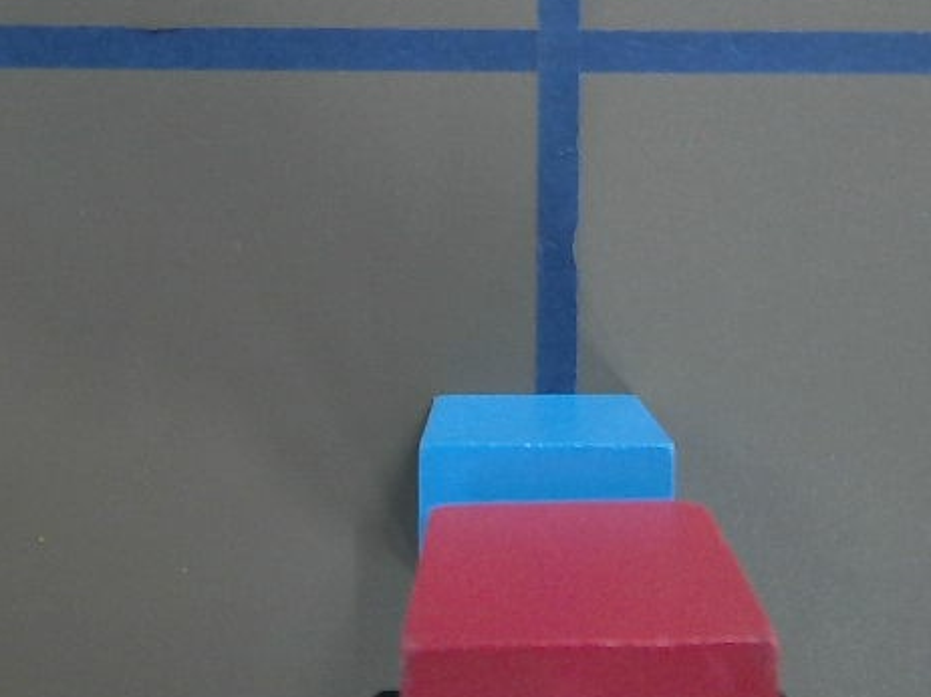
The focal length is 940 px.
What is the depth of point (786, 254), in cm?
22.5
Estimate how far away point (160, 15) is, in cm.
22.1
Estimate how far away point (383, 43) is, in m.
0.222
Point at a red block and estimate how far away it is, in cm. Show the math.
Location: (549, 605)
Edges: (410, 606), (760, 606)
Apparent size = 760 − 410 = 350 px
Actual size ≈ 5.0 cm
Distance = focal length × actual size / apparent size = 940 × 5.0 / 350 = 13.4 cm
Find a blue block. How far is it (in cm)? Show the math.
Location: (492, 448)
Edges: (420, 470), (674, 470)
Apparent size = 674 − 420 = 254 px
Actual size ≈ 4.8 cm
Distance = focal length × actual size / apparent size = 940 × 4.8 / 254 = 17.8 cm
